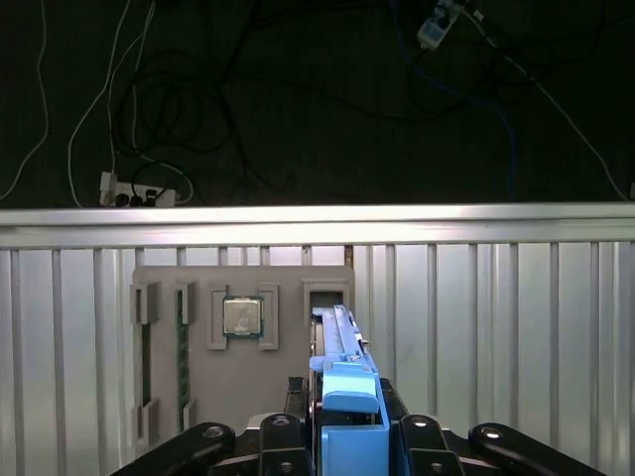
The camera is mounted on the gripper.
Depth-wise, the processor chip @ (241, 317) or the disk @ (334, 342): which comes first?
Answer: disk
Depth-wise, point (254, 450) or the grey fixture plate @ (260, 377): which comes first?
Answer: point (254, 450)
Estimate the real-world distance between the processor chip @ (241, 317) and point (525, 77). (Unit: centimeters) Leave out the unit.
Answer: 127.3
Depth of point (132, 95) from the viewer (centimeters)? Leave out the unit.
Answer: 120.8
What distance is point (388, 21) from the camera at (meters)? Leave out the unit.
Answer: 1.204
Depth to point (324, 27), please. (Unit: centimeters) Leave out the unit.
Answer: 120.1
